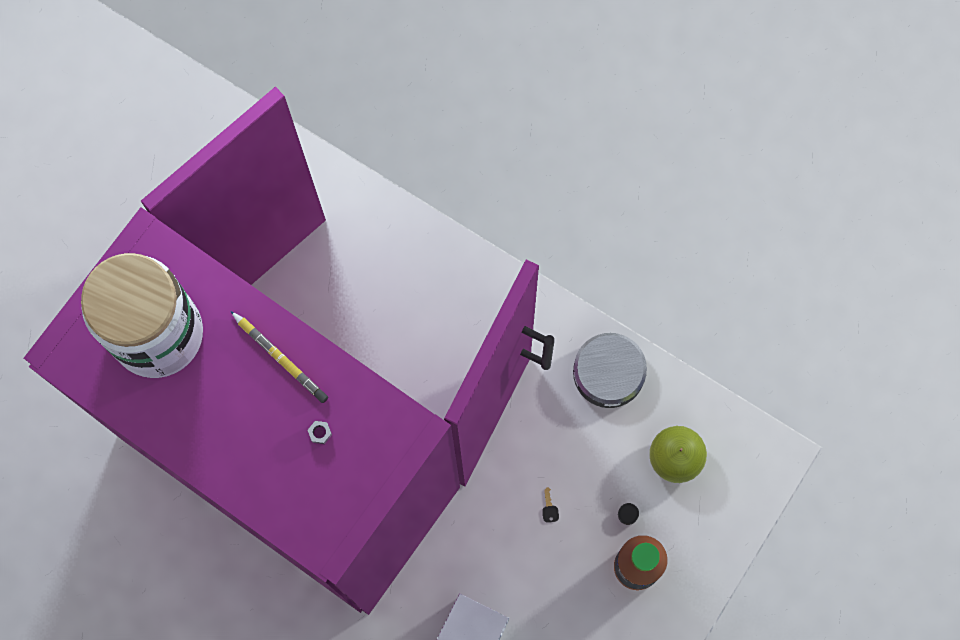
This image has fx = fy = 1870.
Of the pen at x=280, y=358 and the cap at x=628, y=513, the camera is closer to the pen.
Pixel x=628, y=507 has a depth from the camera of 2.16 meters.
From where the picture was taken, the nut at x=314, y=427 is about 1.73 meters away.
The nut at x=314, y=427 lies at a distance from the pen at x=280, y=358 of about 0.07 meters.
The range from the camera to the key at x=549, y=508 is 2.17 meters.
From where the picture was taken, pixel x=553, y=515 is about 2.17 meters away.
